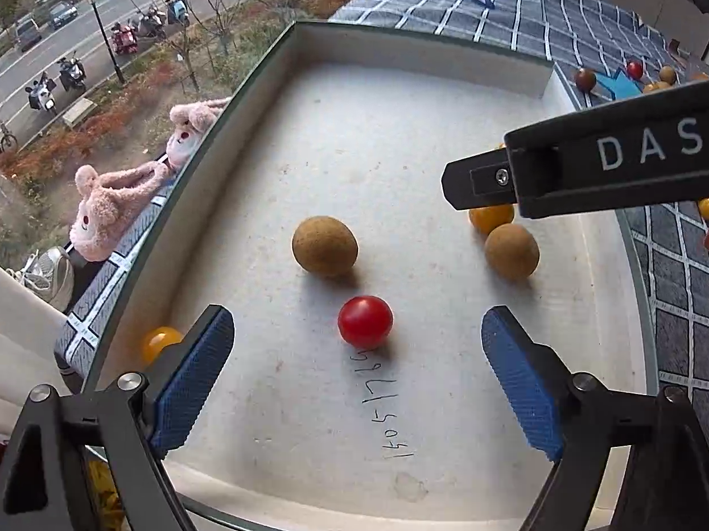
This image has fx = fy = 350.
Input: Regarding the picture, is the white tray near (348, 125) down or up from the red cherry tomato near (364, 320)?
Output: up
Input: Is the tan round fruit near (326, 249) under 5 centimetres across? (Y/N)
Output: Y
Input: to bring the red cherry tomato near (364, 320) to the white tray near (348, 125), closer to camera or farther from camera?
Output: farther
